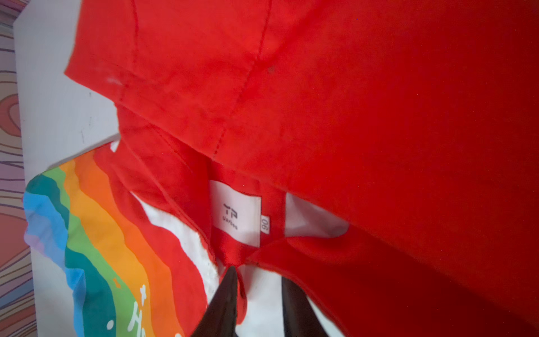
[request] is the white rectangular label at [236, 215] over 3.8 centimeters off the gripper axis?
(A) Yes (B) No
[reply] B
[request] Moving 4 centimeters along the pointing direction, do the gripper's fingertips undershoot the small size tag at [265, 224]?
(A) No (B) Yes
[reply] A
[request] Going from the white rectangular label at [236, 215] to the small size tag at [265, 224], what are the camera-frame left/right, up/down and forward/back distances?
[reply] Right 1.8 centimeters, then down 0.3 centimeters, then back 0.9 centimeters.
